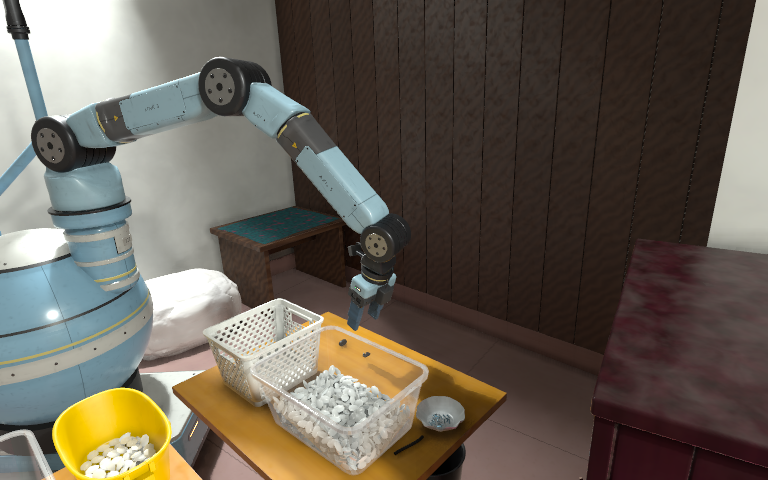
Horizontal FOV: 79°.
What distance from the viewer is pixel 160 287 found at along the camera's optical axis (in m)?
2.068

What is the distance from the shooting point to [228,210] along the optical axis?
257.5cm

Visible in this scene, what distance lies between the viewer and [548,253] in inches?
71.64

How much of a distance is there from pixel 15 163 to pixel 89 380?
70.7cm

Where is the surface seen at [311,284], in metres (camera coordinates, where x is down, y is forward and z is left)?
(0.259, 2.729, 0.421)

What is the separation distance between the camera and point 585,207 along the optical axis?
167.4cm

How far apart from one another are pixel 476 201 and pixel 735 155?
1.267 m

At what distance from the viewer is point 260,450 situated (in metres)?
0.814

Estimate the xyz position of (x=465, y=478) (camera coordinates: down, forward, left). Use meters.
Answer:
(0.701, 1.380, -0.240)

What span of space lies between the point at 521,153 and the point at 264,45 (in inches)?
61.60

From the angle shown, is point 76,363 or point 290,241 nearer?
point 76,363

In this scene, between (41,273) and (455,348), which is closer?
(41,273)

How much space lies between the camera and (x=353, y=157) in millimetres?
2429

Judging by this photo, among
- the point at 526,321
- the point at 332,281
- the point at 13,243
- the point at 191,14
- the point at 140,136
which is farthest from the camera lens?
the point at 332,281

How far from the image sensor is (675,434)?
39.9 centimetres

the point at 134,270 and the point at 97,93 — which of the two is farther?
the point at 97,93

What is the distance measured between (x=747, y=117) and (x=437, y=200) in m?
1.453

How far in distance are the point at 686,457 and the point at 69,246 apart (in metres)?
1.341

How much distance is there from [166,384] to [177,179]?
1166 millimetres

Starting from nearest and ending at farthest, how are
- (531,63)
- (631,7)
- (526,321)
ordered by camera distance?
(631,7) < (531,63) < (526,321)

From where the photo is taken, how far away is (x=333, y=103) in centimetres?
242.4

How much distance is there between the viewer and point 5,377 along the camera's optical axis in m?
1.082

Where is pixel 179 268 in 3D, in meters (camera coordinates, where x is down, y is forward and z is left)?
(0.148, 2.436, 1.061)
